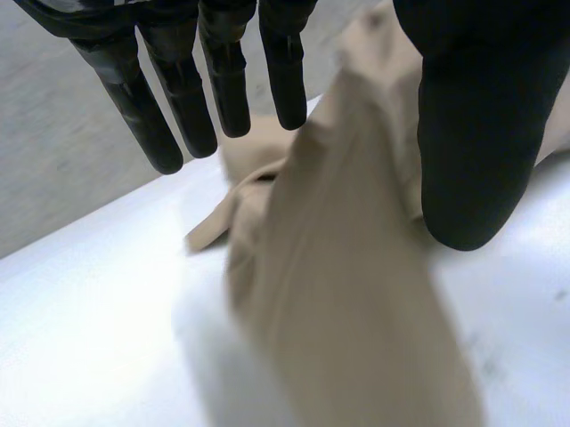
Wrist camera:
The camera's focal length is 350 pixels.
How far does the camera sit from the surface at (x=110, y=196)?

~68.5 cm

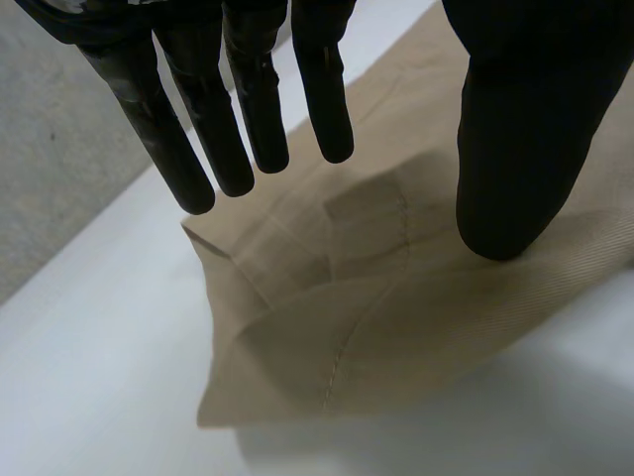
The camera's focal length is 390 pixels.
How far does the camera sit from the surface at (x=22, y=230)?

~47.1 cm

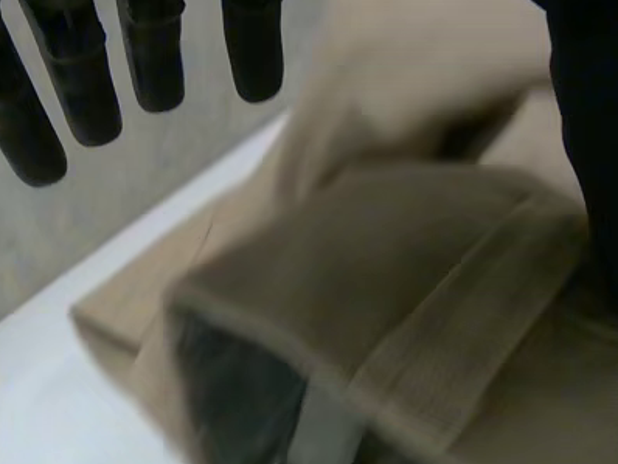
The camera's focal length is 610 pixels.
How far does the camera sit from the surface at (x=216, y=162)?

~63.0 cm

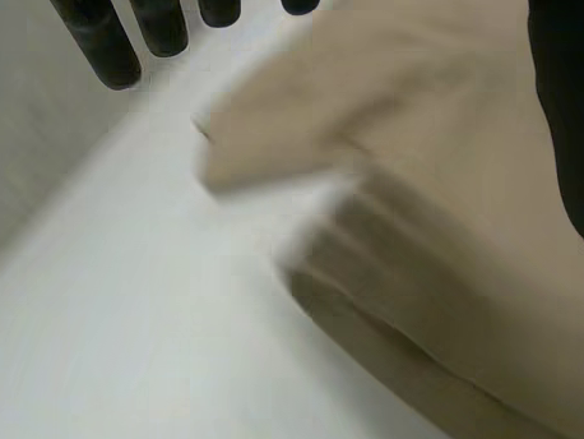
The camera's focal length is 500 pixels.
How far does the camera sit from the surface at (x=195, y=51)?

~73.3 cm

